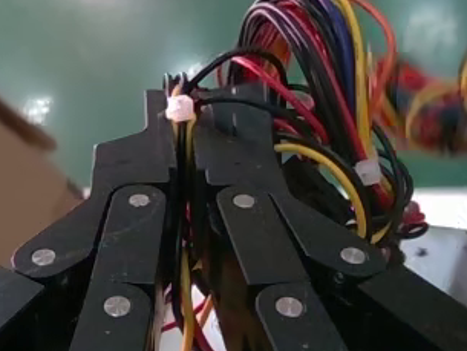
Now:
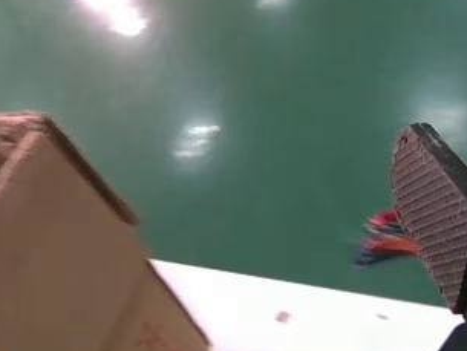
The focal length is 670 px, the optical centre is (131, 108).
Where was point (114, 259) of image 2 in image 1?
[27, 187]
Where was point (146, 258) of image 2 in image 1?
[68, 183]
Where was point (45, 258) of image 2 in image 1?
out of view
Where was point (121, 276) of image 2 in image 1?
[38, 210]
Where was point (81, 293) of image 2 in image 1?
out of view
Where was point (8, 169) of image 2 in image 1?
out of view
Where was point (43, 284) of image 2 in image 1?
out of view
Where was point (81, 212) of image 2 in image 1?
out of view
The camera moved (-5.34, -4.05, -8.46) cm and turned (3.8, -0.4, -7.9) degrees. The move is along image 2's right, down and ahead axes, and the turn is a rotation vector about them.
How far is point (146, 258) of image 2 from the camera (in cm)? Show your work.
Match in image 1: (68, 183)
Lens distortion: small
With the camera's turn undone = (68, 183) rotated by (-3.8, 0.4, 7.9) degrees = (59, 219)
Shift in x = 59 - 146 = -87 px
Pixels from centre = 59 - 131 = -72 px
Depth = (focal length * move right - pixels from centre * move ahead) / shift = (670 * (-5.34) - (-72) * (-8.46)) / (-87) = (-3577.8 - 609.12) / (-87) = -4186.92 / (-87) = 48.1 cm
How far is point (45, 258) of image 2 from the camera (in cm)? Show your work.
Match in image 1: out of view, so can't triangulate
Depth ≈ 42.0 cm
